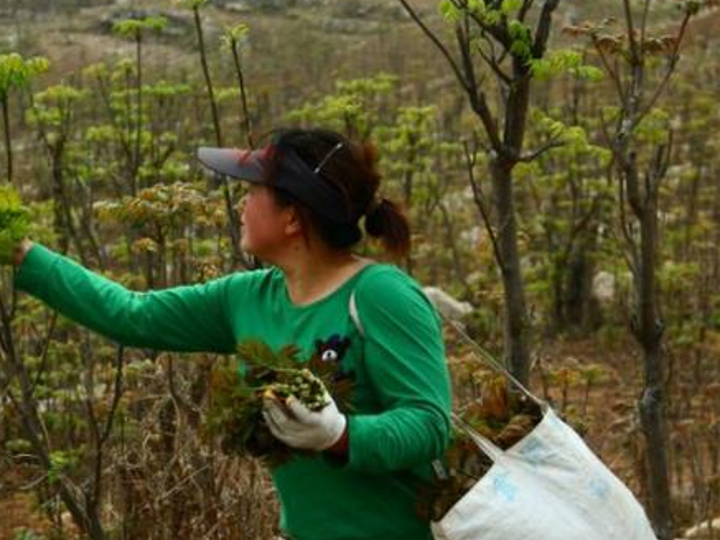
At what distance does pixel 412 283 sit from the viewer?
256 cm

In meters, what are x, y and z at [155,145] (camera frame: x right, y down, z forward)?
(-1.27, -0.77, 9.08)

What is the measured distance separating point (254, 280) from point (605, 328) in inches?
337

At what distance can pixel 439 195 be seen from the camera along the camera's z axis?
11669 mm

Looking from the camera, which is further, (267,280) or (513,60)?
(513,60)

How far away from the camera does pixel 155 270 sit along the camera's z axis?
6392 millimetres

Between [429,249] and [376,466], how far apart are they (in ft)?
30.8

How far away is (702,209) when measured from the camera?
13.6m

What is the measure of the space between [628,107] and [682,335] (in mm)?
6076

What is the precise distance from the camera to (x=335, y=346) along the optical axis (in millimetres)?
2528

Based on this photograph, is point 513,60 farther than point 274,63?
No

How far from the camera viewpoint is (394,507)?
2.52 meters

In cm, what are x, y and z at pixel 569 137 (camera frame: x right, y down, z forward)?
(87, -55, 613)

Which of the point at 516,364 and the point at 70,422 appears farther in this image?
the point at 70,422

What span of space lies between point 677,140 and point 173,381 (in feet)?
38.8

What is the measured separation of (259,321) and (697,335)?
283 inches

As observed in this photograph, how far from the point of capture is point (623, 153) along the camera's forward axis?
3.83 m

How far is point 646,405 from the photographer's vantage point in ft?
12.9

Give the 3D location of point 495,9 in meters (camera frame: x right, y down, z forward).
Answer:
(0.34, -0.65, 3.67)

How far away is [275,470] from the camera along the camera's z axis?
99.7 inches

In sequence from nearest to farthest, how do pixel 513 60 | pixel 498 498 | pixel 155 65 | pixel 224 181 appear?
pixel 498 498 < pixel 513 60 < pixel 224 181 < pixel 155 65

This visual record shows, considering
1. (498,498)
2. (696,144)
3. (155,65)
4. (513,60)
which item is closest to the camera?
(498,498)

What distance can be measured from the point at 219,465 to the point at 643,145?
38.2 ft
